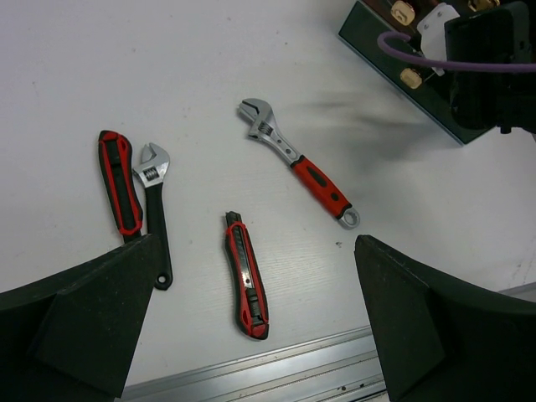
Does the red-and-black utility knife at 252,306 measure less than 7 centimetres from side to side?
yes
Give me a length estimate for the red-and-black utility knife at 252,306. Answer in a sentence.
I make the red-and-black utility knife at 252,306 about 15.3 centimetres.
Which one is more in the foreground, the red-handled adjustable wrench at 255,110 or the red-and-black utility knife at 252,306? Answer in a sentence.
The red-and-black utility knife is closer.
